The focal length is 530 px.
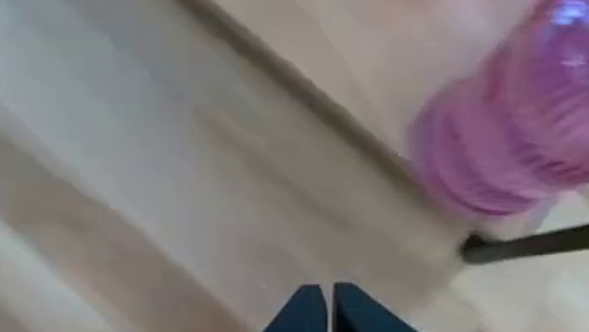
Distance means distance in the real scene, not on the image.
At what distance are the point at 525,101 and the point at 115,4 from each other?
8.68 inches

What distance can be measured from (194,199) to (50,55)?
0.362ft

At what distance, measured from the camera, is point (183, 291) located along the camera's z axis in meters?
0.27

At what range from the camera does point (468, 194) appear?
0.769 feet

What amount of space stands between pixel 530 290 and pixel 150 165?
215mm

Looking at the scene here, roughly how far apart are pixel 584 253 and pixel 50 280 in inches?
11.29

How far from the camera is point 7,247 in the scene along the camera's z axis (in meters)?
0.26

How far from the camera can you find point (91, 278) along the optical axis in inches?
10.26

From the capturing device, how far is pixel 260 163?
28.7cm

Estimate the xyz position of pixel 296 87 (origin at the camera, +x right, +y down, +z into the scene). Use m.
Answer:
(0.001, -0.042, 0.300)

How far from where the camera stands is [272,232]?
0.914 feet

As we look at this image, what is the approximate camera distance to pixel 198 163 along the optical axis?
28.3cm

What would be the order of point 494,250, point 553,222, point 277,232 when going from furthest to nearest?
1. point 553,222
2. point 277,232
3. point 494,250

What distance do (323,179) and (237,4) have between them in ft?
0.32

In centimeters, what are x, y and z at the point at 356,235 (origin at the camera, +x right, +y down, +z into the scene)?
(3.3, 3.8, 28.4)

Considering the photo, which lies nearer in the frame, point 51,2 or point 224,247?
point 224,247

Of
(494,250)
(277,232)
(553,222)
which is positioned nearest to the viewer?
(494,250)

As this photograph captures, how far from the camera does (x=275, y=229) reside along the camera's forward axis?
0.916 ft

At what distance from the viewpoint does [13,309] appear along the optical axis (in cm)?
25.2

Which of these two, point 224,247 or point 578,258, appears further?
point 578,258

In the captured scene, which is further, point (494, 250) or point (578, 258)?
point (578, 258)

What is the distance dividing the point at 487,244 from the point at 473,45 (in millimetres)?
98

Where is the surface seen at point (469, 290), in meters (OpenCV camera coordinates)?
(0.094, 0.067, 0.285)
